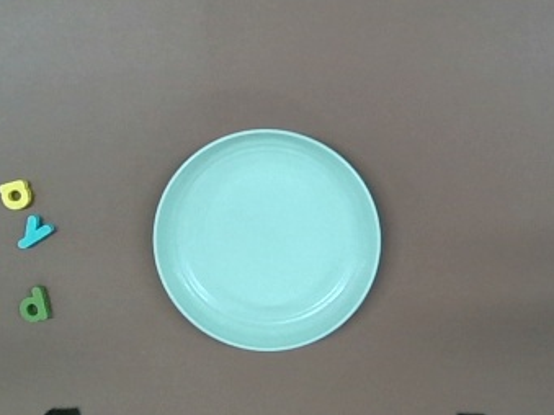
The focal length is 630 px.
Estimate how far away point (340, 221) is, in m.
0.568
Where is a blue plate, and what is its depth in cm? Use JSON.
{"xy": [267, 234], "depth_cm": 57.2}
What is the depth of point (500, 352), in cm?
59.1
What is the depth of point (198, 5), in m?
0.546
